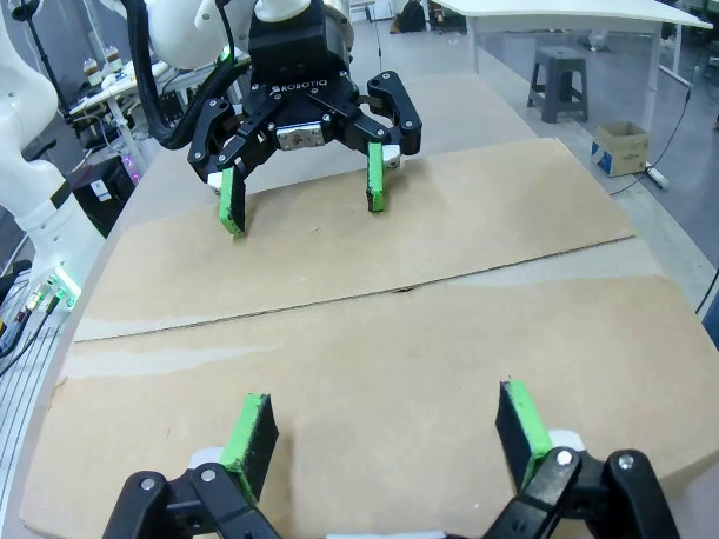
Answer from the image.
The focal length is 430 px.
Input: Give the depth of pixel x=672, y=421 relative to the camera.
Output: approximately 12.6 centimeters
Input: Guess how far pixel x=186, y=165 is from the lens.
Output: approximately 62.4 centimeters
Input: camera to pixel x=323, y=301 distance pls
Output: approximately 21.0 centimeters
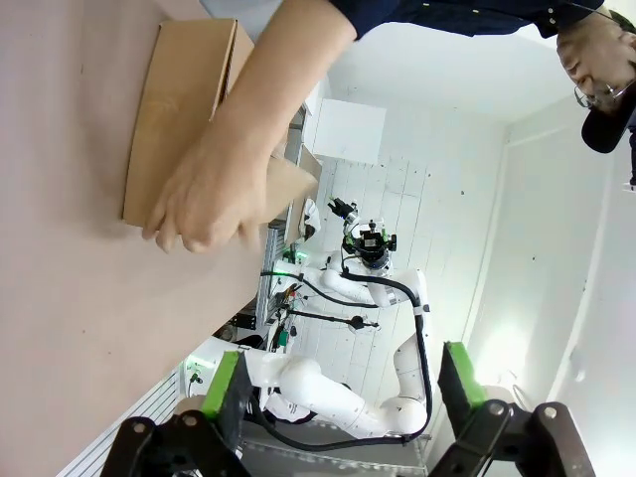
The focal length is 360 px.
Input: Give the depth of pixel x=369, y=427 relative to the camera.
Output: approximately 94.4 centimeters
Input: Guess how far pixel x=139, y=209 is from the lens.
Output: approximately 37.6 centimeters
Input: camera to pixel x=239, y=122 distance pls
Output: approximately 30.6 centimeters
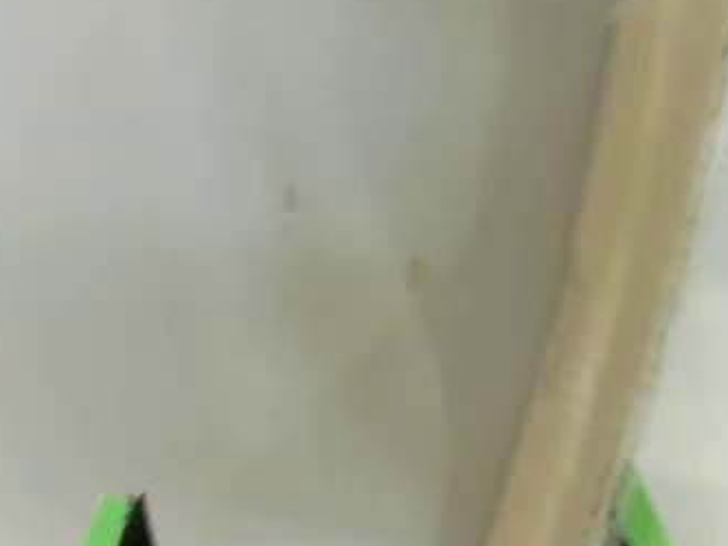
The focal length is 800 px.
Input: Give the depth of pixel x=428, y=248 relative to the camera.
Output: approximately 31.2 centimeters
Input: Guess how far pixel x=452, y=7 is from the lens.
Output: approximately 29.3 centimeters
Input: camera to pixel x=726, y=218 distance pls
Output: approximately 29.7 centimeters
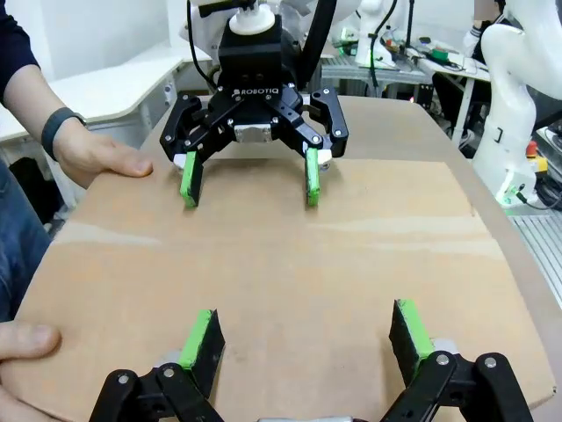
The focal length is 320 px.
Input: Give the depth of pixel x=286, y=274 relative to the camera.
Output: approximately 19.2 centimeters
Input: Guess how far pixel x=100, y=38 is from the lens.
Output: approximately 146.6 centimeters
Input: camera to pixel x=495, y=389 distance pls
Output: approximately 6.9 centimeters
